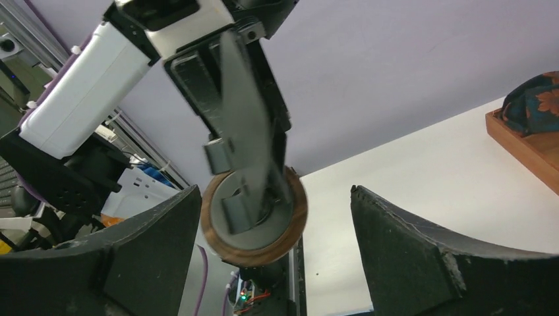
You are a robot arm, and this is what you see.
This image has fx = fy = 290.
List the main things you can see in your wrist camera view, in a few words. Robot arm, dark gripper fingers, white table, wooden tray, dark patterned cloth item, cables
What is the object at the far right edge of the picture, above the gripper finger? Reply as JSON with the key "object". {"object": "brown wooden tray with a dark patterned cloth item in it"}
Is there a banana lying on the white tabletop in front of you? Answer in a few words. No, there isn't.
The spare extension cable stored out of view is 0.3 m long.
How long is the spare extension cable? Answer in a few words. 0.3 m
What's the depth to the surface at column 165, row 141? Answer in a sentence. It's 741 millimetres away.
